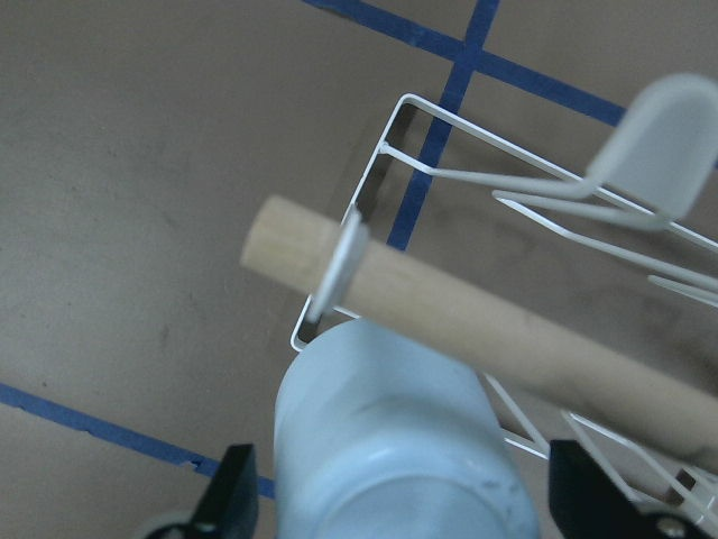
[request] Distance from camera: which is greater, the surface at 178,40 or the surface at 258,227?
[reply] surface at 178,40
[request] Tell me the distance between the camera and the surface at 269,112. Use centimetres. Leave out the unit.
[reply] 25.0
[request] Which object has the greater depth, the surface at 651,163 or the surface at 339,322?
[reply] surface at 339,322
[request] Say the depth of the surface at 34,143. Use centimetres. Leave out the unit.
[reply] 25.2
[request] the surface at 404,219 further than 20 centimeters from cam
[reply] yep
[request] What's the length of the vector from the surface at 258,227 to the surface at 404,219, in centimetres? Leave out the unit.
[reply] 17.8
